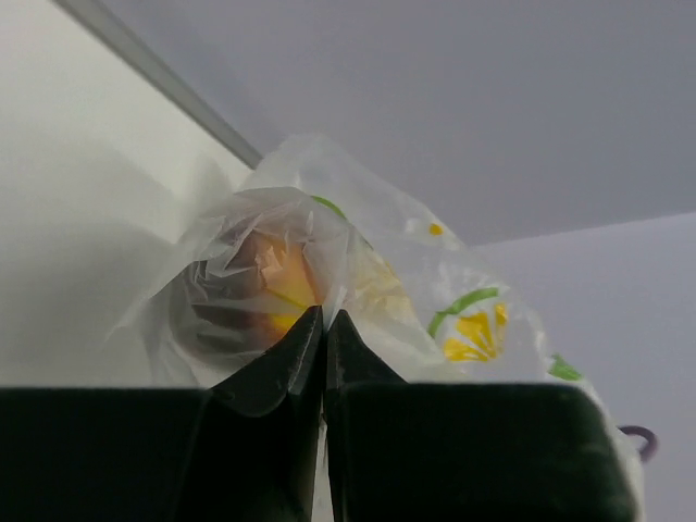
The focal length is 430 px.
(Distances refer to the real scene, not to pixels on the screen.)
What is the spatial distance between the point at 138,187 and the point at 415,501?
10.79 inches

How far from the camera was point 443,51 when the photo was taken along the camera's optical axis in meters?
0.345

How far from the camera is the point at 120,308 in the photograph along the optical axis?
0.229 metres

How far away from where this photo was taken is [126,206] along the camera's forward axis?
247mm

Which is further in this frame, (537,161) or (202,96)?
(537,161)

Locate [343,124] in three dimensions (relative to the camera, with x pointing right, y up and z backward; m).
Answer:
(0.000, 0.147, -0.437)

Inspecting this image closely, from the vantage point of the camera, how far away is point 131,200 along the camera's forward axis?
252 mm

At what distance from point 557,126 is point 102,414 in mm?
526

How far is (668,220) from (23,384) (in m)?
0.910

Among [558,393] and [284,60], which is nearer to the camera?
[558,393]

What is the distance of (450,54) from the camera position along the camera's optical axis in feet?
1.145

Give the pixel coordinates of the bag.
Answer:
(435, 295)

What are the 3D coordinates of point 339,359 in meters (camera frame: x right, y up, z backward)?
(-0.001, -0.021, -0.098)

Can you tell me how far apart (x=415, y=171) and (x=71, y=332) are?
0.441 meters

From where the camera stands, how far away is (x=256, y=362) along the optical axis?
0.321ft

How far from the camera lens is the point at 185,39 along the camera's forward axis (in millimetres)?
314

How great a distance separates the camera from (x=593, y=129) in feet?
1.545

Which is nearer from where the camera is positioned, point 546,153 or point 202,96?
point 202,96
